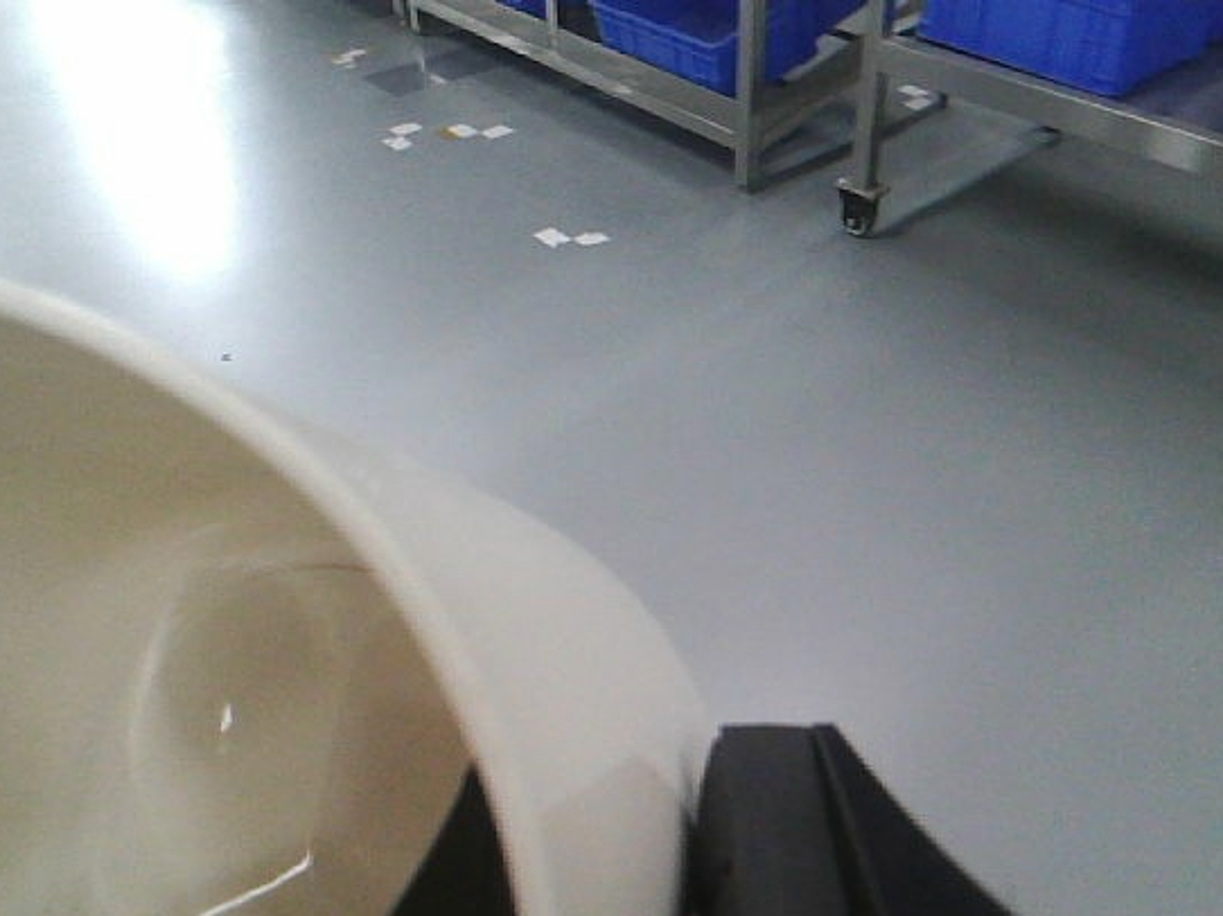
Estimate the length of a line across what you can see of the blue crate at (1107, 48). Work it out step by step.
Actual size ~ 39.3 cm
Endpoints: (957, 48), (1203, 48)
Size in pixels = 1203 - 957 = 246 px
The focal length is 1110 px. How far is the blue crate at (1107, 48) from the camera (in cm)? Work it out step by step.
Depth = focal length * actual size / size in pixels = 1110 * 39.3 / 246 = 177.3 cm
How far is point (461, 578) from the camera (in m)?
0.11
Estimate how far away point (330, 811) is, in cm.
18.8
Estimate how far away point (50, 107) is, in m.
2.62
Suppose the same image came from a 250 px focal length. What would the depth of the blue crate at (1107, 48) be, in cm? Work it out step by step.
Depth = focal length * actual size / size in pixels = 250 * 39.3 / 246 = 39.9 cm
